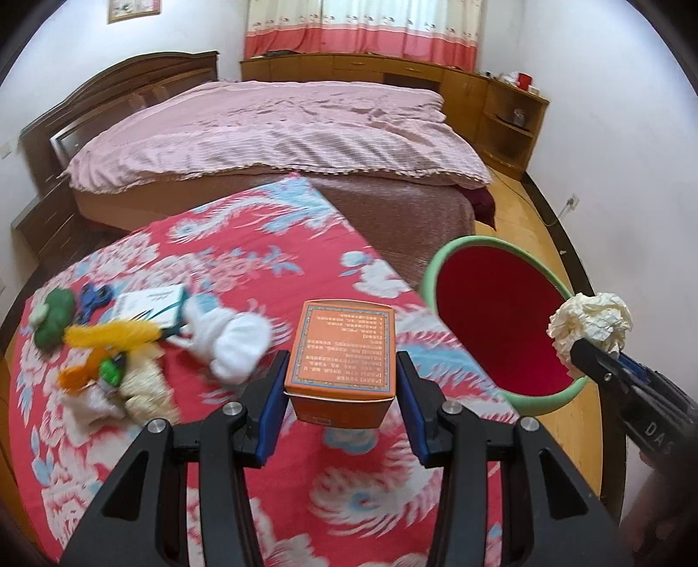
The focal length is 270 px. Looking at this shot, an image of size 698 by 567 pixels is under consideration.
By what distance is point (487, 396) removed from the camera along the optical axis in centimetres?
17.9

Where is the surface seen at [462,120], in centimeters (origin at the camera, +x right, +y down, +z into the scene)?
(113.8, -164.6, 206.1)

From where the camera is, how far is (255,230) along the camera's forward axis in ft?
1.001

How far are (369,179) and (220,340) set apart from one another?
549 mm

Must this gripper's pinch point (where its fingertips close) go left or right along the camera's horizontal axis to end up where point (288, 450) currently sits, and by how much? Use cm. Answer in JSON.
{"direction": "left", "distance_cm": 3.9}

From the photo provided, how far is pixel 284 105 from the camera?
40.83 inches

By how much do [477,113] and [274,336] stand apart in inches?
107.01

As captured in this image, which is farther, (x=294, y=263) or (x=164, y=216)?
(x=164, y=216)

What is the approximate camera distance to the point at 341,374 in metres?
0.101

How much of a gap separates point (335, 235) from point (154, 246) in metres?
0.240

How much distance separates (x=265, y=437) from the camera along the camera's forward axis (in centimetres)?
7.0

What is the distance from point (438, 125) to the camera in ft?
2.090

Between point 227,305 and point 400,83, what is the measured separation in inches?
114.42

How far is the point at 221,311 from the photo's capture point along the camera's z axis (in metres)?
0.187

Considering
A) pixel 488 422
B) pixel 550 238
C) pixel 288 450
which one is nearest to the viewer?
pixel 488 422

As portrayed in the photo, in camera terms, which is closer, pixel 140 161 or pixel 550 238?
pixel 140 161

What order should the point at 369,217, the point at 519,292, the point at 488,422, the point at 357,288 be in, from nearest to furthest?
the point at 488,422 < the point at 357,288 < the point at 519,292 < the point at 369,217

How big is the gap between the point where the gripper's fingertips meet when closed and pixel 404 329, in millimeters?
104

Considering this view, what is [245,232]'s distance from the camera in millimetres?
302

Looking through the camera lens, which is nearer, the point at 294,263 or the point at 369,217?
the point at 294,263

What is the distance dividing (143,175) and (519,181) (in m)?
2.548

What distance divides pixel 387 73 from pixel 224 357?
296.8 cm

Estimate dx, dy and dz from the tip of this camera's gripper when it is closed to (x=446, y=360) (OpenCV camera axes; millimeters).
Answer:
(82, 23, 72)

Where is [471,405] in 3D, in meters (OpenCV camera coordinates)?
(0.097, 0.090, 0.176)

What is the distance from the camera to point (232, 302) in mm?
233

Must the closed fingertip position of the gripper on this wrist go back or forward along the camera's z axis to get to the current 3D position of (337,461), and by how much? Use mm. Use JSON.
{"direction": "forward", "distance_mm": 21}

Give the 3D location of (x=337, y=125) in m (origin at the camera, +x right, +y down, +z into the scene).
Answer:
(-0.025, -0.506, 0.721)
